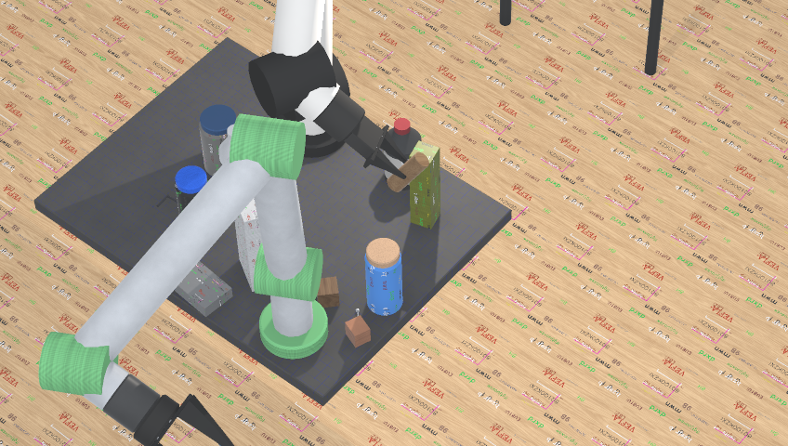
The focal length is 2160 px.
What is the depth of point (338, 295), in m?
3.802
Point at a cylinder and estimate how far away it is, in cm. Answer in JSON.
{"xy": [409, 171], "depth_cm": 364.4}
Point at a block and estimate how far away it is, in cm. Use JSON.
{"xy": [328, 293], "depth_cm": 379.6}
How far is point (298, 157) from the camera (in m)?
3.335
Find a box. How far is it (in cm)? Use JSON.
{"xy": [426, 188], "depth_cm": 384.2}
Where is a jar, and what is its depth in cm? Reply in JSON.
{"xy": [384, 276], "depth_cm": 371.4}
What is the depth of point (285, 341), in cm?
373.5
